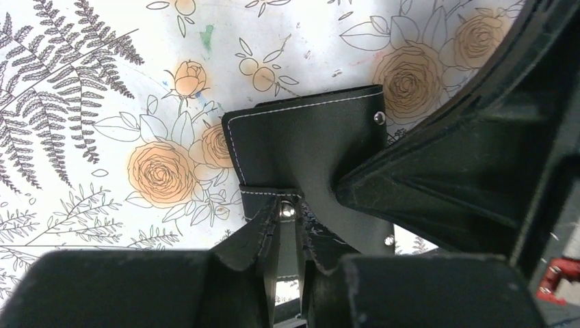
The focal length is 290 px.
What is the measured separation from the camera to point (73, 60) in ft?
0.49

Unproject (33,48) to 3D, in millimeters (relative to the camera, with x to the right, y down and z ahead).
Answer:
(-131, -60, 148)

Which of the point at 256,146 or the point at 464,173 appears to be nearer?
the point at 464,173

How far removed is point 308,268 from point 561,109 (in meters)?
0.09

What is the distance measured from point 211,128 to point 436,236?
0.12 meters

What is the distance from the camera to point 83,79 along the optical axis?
0.502 feet

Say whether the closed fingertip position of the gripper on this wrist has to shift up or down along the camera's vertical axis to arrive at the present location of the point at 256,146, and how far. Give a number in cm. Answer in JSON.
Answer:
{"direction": "up", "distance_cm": 2.9}

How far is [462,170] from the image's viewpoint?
0.11 meters

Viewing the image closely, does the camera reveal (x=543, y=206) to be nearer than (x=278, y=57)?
Yes

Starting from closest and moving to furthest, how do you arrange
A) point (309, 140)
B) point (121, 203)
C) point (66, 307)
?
point (66, 307) < point (309, 140) < point (121, 203)

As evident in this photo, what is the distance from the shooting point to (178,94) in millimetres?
157

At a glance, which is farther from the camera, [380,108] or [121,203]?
[121,203]

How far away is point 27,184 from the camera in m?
0.17

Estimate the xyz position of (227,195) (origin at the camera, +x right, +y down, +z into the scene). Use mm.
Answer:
(-38, 17, 175)

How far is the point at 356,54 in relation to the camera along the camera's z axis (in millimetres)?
153

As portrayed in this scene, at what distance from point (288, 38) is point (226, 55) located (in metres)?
0.03

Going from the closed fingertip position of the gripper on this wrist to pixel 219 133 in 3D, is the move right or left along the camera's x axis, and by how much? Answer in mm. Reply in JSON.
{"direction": "left", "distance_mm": 38}

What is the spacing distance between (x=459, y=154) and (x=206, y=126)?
0.12 m

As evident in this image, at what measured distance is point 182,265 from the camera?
1.30 inches

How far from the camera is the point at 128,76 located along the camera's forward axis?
0.502ft

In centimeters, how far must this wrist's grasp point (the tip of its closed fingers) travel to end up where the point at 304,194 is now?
1.3

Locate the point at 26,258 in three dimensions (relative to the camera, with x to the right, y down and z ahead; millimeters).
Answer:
(-168, 58, 184)

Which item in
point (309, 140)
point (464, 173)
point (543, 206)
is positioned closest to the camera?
point (543, 206)

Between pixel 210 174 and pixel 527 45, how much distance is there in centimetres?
14.9

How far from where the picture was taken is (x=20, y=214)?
0.17 metres

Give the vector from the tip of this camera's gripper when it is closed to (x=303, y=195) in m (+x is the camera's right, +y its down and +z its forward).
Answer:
(0.009, -0.004, 0.008)

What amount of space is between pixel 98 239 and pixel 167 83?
0.11 m
